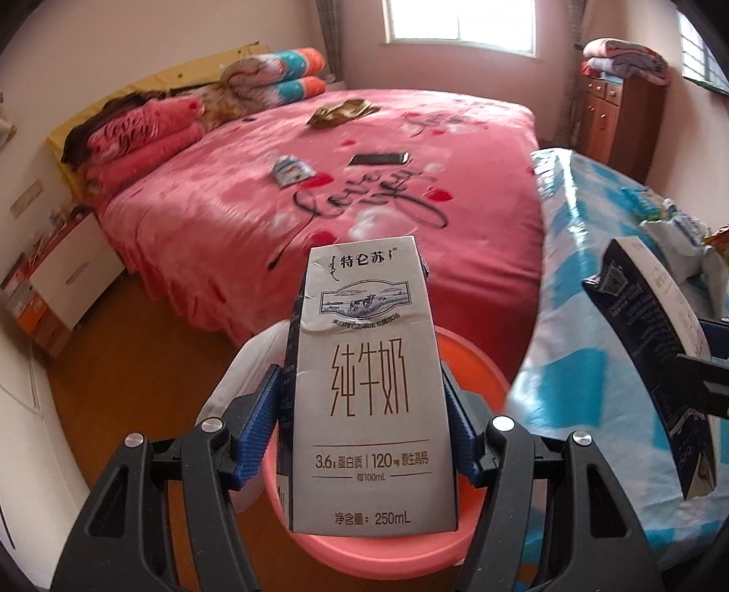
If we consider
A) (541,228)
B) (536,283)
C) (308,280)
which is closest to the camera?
(308,280)

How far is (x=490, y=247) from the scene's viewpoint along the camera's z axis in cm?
37.0

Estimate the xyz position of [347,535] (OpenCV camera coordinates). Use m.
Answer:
(-0.005, 0.073, 0.065)

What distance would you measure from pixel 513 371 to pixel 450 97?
1612 millimetres

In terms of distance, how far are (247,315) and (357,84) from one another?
9.640 ft

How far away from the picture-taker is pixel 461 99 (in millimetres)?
1243

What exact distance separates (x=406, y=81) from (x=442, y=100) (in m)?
1.495

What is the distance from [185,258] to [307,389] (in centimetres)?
61.4

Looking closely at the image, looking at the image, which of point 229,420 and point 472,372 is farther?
point 472,372

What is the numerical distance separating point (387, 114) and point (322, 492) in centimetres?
115.9

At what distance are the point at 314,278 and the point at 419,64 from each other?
9.655 feet

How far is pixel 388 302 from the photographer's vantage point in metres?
0.115

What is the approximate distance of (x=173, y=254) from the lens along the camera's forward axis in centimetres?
58.7

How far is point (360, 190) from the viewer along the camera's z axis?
523mm

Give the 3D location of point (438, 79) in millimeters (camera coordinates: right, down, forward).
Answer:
(712, -2037, 2058)

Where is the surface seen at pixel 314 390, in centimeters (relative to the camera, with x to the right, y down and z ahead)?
(-1.8, 3.4, 9.7)

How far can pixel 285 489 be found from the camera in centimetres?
7.6

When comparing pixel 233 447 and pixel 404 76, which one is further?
pixel 404 76

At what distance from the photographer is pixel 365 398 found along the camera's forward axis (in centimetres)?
9.3

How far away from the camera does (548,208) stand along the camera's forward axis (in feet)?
1.047

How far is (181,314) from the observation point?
0.742m

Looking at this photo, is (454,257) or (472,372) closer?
(472,372)

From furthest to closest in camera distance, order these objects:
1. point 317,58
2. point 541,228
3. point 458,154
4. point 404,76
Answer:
1. point 404,76
2. point 317,58
3. point 458,154
4. point 541,228
